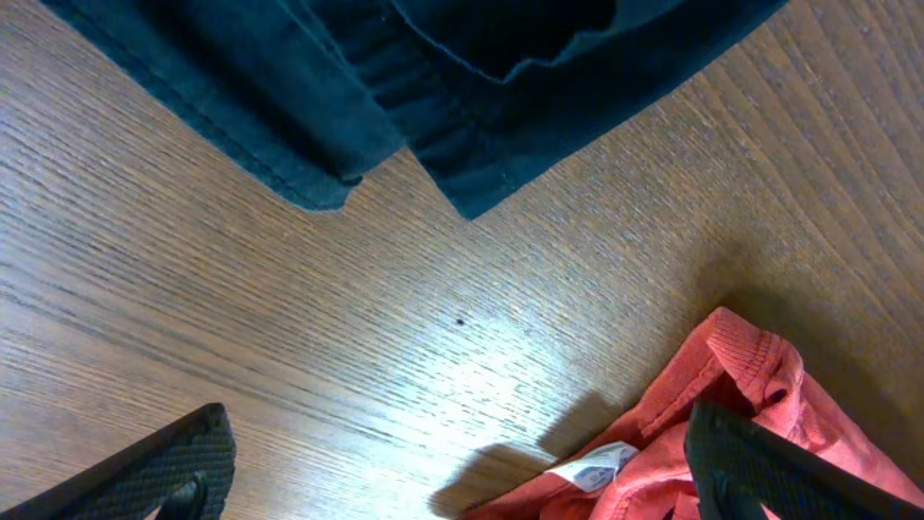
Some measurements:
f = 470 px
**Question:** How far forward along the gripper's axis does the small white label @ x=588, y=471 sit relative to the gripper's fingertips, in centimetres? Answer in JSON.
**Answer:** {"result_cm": 7.2}

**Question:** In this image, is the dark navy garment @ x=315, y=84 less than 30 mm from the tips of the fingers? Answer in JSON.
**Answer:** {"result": false}

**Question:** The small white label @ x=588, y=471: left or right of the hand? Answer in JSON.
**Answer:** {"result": "right"}

